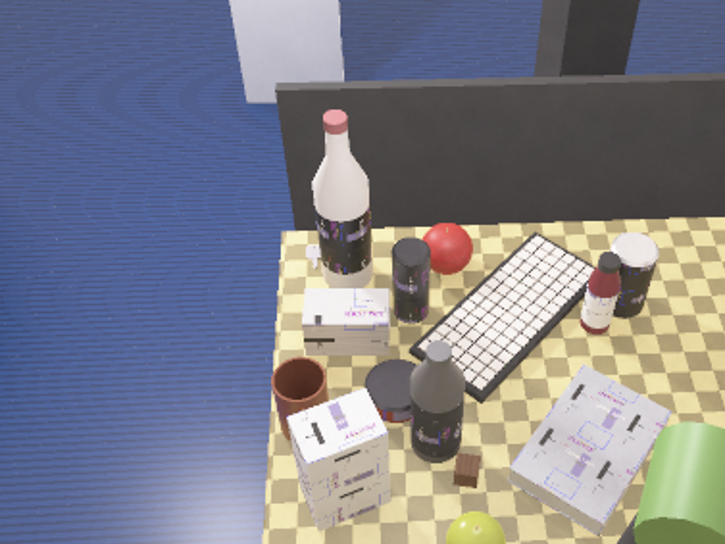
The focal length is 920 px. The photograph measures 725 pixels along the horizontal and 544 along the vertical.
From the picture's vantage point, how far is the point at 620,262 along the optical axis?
1.208m

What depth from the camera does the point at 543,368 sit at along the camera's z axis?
1.269 meters

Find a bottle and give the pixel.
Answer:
(343, 210)

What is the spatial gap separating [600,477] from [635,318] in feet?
0.967

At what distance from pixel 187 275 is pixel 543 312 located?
4.780ft

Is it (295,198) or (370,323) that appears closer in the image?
(370,323)

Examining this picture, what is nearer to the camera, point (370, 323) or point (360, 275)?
point (370, 323)

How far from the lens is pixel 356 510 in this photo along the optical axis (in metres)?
1.126

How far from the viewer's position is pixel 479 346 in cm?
128.1

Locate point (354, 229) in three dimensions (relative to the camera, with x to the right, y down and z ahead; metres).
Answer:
(-0.010, -0.059, 1.280)

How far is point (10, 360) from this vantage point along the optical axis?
2.407 m

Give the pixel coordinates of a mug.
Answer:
[299, 385]

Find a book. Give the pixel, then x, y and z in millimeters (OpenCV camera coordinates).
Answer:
[589, 448], at (287, 224, 1143)

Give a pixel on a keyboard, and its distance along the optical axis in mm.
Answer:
(510, 312), 1315 mm

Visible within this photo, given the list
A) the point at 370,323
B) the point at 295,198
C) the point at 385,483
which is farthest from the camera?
the point at 295,198

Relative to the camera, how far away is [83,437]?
7.370 ft

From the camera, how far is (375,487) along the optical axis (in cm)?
110.4

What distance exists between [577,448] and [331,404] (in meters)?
0.328

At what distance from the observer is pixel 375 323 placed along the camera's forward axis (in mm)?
1243

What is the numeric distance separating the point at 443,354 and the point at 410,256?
0.223 m

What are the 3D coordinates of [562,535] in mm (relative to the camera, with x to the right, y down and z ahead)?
(244, 322, 1105)
